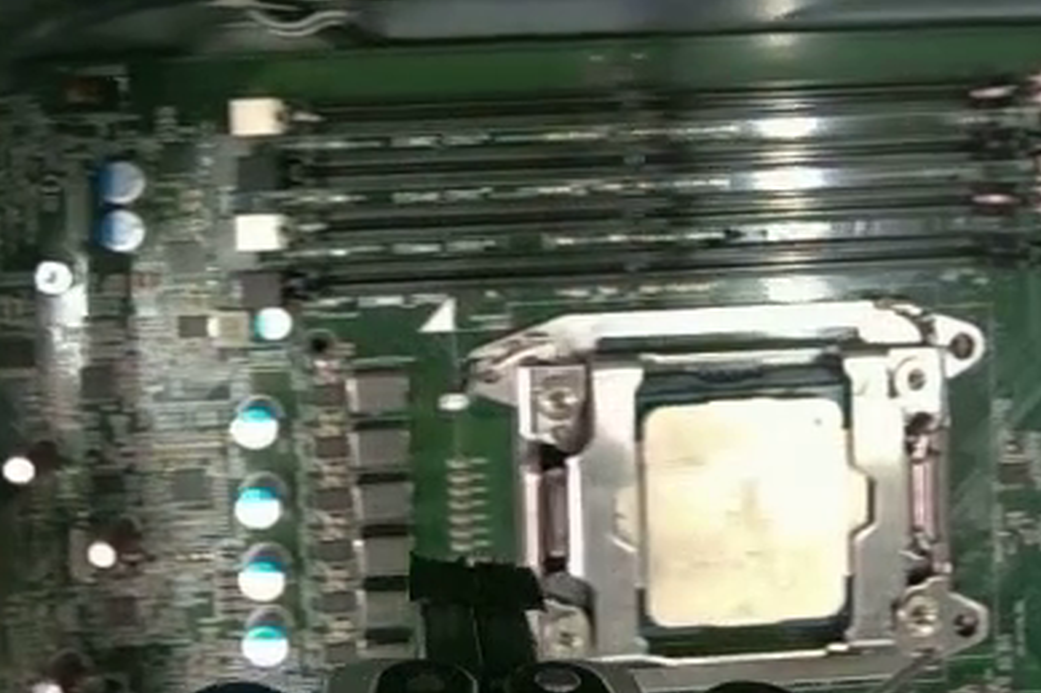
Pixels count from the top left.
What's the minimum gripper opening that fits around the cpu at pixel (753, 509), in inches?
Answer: about 1.8 in
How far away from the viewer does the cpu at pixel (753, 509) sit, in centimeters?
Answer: about 20.4 cm
